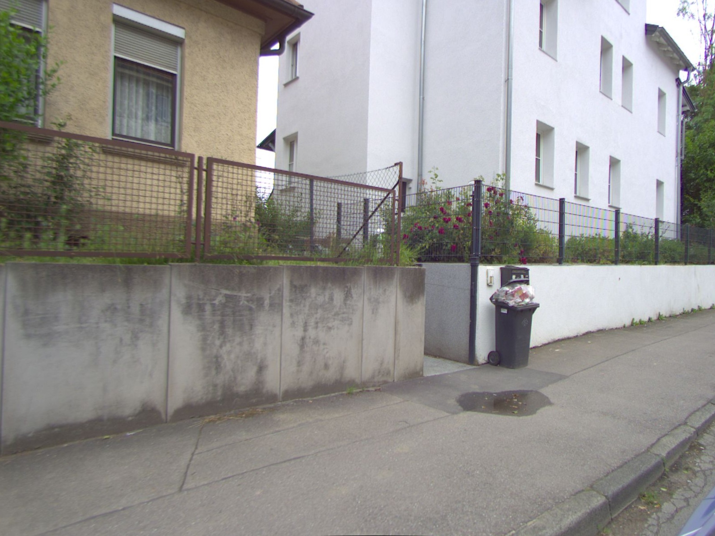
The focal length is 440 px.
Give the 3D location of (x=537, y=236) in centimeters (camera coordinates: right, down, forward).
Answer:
(344, -58, 831)

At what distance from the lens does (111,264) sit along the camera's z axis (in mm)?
3301

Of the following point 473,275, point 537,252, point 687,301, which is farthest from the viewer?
point 687,301

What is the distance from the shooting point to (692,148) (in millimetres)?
18205

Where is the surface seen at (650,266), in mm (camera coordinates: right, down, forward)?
(6928, -24, 10181)

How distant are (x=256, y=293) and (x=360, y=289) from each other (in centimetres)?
120

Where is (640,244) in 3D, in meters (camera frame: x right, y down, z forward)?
(7.56, -0.60, 11.50)

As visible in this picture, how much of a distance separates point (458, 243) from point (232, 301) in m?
4.65

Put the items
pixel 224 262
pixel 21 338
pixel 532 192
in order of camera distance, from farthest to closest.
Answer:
pixel 532 192 > pixel 224 262 > pixel 21 338

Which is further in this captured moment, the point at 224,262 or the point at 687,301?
the point at 687,301

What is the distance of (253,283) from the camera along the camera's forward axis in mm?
4013

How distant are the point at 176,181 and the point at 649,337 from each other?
328 inches

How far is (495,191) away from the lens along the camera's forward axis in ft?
22.9

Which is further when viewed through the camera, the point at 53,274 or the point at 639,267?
the point at 639,267

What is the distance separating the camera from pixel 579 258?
9214 millimetres

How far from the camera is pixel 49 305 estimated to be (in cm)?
308

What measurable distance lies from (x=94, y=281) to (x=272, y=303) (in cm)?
142

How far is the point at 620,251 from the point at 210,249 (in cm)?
985

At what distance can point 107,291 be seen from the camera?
10.8 feet

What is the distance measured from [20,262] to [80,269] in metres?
0.38

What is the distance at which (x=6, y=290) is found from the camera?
2.96m

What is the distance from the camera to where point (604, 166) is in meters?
11.4
